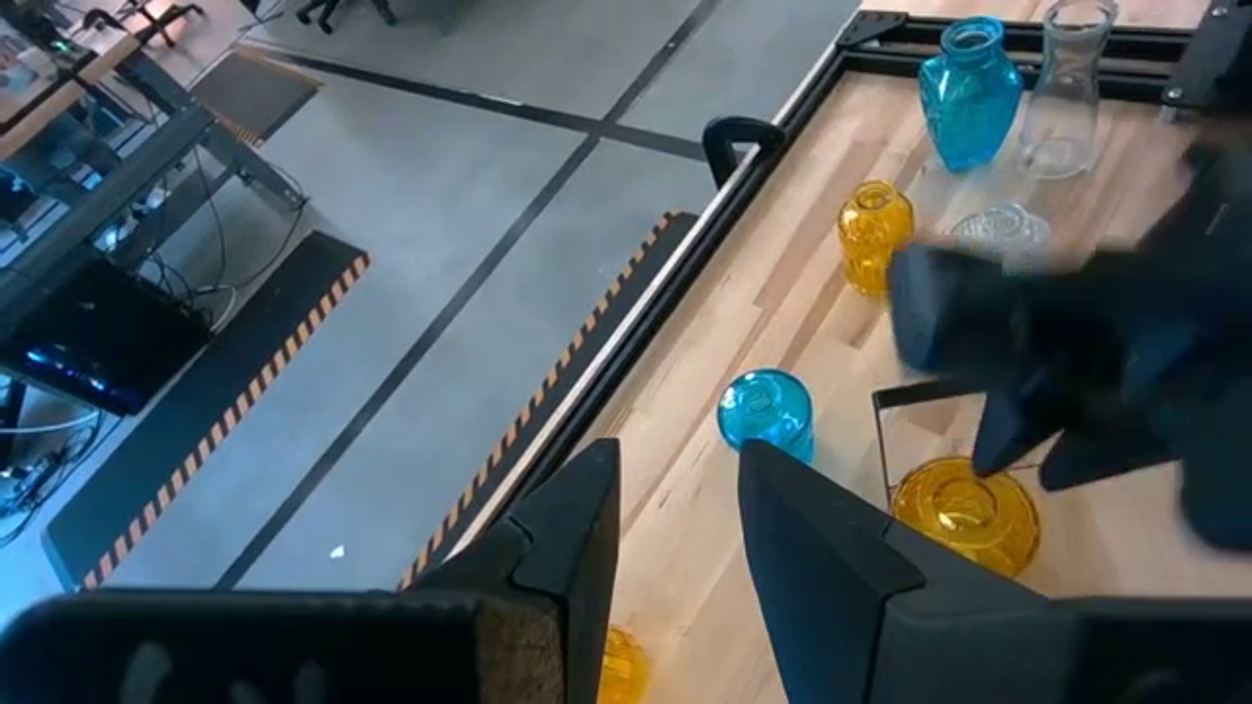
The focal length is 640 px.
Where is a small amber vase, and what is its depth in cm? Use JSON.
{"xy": [875, 216], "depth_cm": 50.8}
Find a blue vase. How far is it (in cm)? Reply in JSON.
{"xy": [971, 79], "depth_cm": 53.2}
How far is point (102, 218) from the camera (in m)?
2.351
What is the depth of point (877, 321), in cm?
55.6
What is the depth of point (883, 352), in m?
0.539
